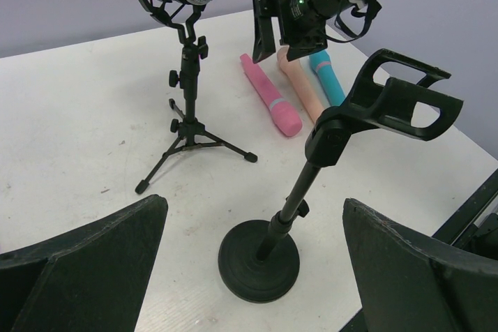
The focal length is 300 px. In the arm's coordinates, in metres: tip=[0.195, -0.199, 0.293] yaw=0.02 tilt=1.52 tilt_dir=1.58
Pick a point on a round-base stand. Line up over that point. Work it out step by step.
Round-base stand: pixel (257, 264)
Going straight down, the gripper lands at: (210, 315)
Offset right in the image ≈ 0.056 m
Offset up in the image ≈ 0.064 m
Image right, in the arm's axes = (cos(yaw), sin(yaw)) = (cos(0.02), sin(0.02)) = (1.000, 0.020)
Image up, in the arm's axes = (-sin(yaw), cos(yaw)) = (-0.020, 1.000)
Move = offset right × image right + offset up × image up = 0.056 × (1.000, 0.020) + 0.064 × (-0.020, 1.000) = (0.055, 0.065) m
Target = tip + move = (0.195, -0.199) + (0.055, 0.065) = (0.250, -0.134) m
Length of the move = √(0.055² + 0.065²) = 0.085 m
Lined up to begin with (within 0.02 m)? 0.085 ≥ 0.02, so no
